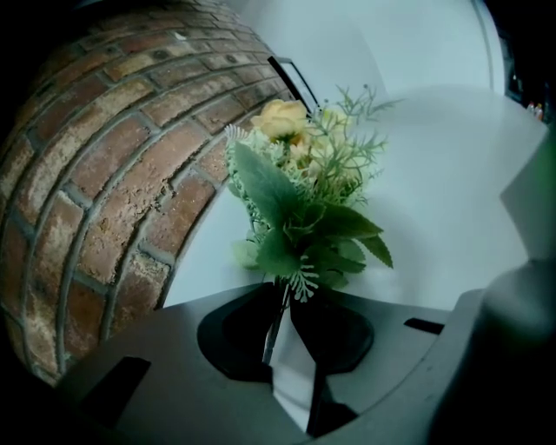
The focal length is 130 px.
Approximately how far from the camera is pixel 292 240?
89mm

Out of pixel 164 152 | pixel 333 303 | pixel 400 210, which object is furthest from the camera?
pixel 164 152

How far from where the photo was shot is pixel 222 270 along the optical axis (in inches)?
4.12

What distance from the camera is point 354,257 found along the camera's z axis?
0.095 meters

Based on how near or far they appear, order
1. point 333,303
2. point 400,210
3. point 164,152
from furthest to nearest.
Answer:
1. point 164,152
2. point 400,210
3. point 333,303

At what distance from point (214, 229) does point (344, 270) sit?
0.445 feet

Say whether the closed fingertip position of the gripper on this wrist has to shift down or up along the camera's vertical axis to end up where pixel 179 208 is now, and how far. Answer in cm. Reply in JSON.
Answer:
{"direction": "up", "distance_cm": 7.1}

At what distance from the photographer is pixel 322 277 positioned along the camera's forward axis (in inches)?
3.70

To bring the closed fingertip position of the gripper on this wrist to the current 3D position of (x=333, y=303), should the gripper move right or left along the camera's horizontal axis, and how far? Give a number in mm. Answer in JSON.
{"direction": "right", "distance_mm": 22}

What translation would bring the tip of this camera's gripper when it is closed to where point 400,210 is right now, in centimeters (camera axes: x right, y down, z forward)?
(9.3, -6.3, -2.3)

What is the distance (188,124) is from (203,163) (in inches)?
2.61

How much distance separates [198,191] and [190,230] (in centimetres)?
5.4

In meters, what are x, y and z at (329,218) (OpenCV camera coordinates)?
(0.035, -0.002, 0.089)

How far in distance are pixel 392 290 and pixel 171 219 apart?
0.220 m

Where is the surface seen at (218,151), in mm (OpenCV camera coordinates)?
(-96, -111, 182)

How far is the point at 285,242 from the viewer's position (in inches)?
3.44

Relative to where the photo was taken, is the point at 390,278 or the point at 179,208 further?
the point at 179,208

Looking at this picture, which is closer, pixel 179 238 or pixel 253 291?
pixel 253 291

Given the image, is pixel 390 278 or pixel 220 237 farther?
pixel 220 237

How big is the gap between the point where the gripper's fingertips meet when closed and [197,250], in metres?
0.102

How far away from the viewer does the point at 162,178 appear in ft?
0.401

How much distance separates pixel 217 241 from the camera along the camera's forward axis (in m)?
0.127

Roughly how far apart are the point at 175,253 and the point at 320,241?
0.163m

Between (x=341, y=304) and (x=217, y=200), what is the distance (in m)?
0.185

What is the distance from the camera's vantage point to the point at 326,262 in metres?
0.094

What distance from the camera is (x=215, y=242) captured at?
5.00 inches

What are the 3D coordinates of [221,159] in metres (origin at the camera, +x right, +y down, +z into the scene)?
(-0.091, -0.099, 0.187)
